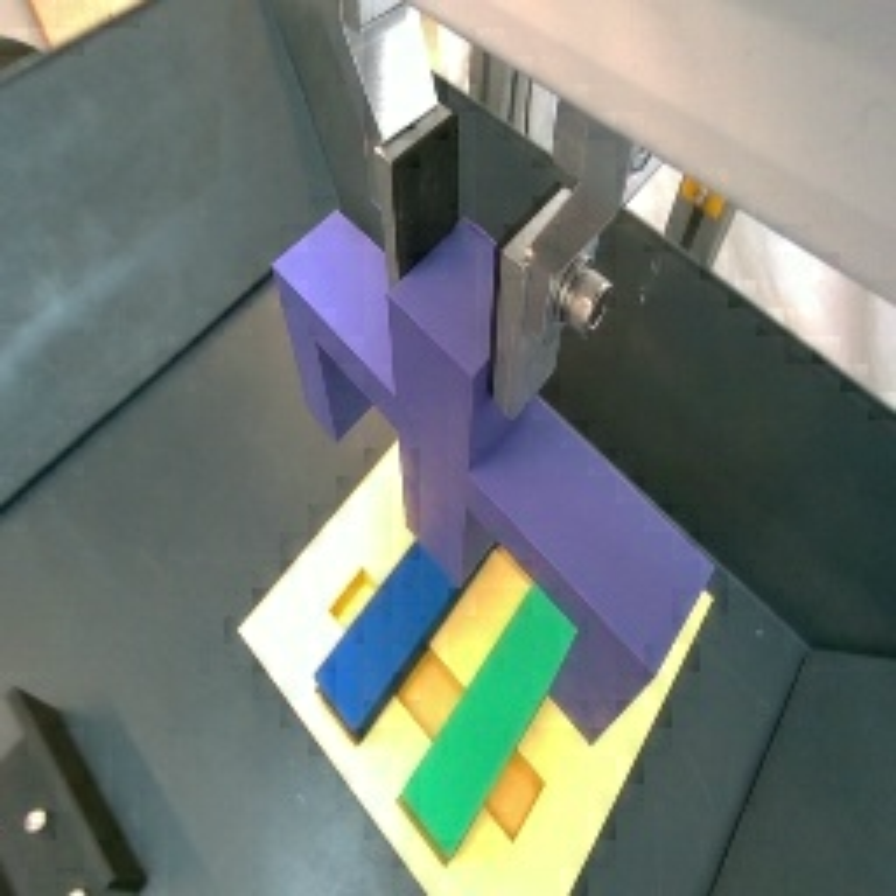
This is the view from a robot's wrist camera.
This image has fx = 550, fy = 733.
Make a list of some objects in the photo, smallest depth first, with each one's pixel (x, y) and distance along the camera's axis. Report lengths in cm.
1. green block: [463, 764]; 30.6 cm
2. yellow board: [558, 792]; 32.6 cm
3. blue block: [379, 649]; 33.1 cm

